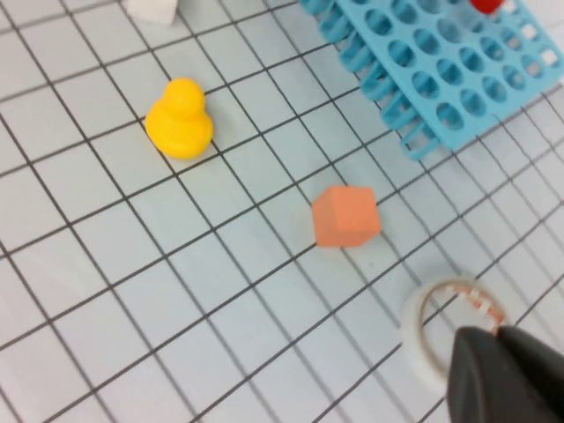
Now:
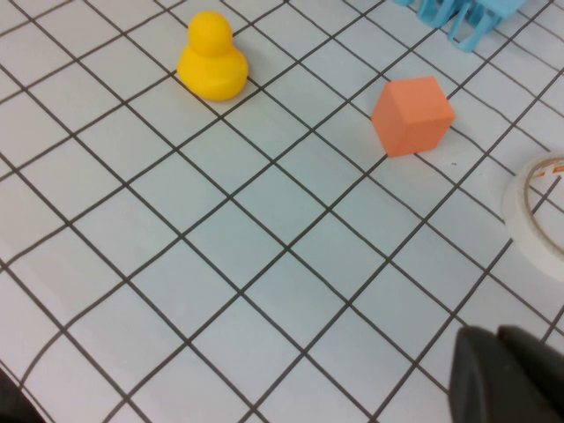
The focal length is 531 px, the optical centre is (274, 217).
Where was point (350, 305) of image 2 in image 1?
[248, 380]
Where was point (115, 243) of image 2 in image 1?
[46, 282]
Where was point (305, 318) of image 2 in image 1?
[204, 388]
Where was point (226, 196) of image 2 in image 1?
[162, 255]
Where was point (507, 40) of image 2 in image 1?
[450, 155]
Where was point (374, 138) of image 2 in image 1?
[309, 225]
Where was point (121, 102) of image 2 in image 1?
[83, 139]
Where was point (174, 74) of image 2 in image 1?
[141, 120]
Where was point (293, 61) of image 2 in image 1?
[257, 132]
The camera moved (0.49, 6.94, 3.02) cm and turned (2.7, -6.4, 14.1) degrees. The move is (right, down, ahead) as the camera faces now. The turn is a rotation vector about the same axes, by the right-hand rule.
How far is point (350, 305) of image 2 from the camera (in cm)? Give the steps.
Same point in image 1: (248, 380)
Lens distortion: small
Without the rotation = (248, 380) rotated by (-2.7, 6.4, -14.1) degrees = (351, 403)
Parallax in y = 403 - 305 = 98 px
Pixels from centre = 403 - 217 = 186 px
Depth = (focal length · move down - pixels from centre · move ahead) / parallax = (531 · 6.94 - 186 · 3.02) / 98 = (3685.14 - 561.72) / 98 = 3123.42 / 98 = 31.9 cm
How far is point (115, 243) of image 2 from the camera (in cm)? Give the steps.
Same point in image 1: (46, 282)
Lens distortion: small
Without the rotation = (46, 282) rotated by (-2.7, 6.4, -14.1) degrees = (136, 349)
Parallax in y = 349 - 243 = 106 px
Pixels from centre = 349 - 217 = 132 px
Depth = (focal length · move down - pixels from centre · move ahead) / parallax = (531 · 6.94 - 132 · 3.02) / 106 = (3685.14 - 398.64) / 106 = 3286.5 / 106 = 31.0 cm
